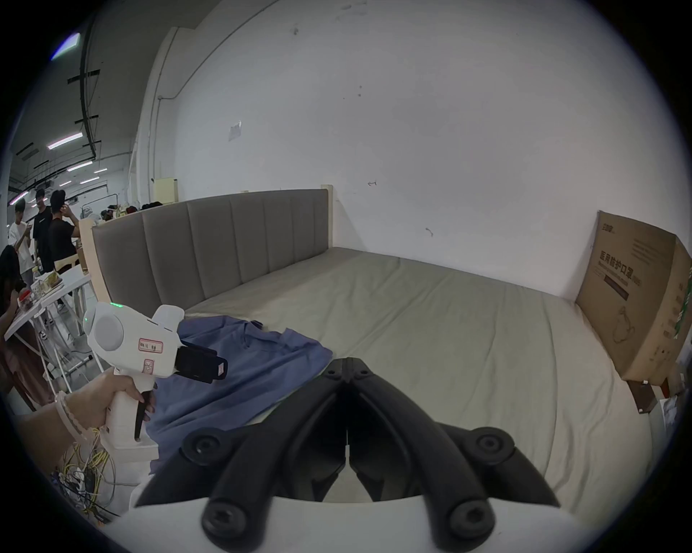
1. Please tell me the depth of point (x=496, y=363) as seen from the camera. Answer in mm.
376 mm
2. How far does the camera sit from point (x=286, y=233), in mm?
912 mm
3. Depth of point (x=207, y=234) from the viewer, in mm?
585 mm
4. Using depth, how far is point (x=500, y=190) from point (x=193, y=279), in mm?
1307 mm
5. Guess how far point (x=193, y=279) is from the lens. Answer in mm.
573 mm
6. Point (x=326, y=148) — depth, in mm?
1088 mm
7. which is nearer, point (x=489, y=338) or point (x=500, y=190)
point (x=489, y=338)
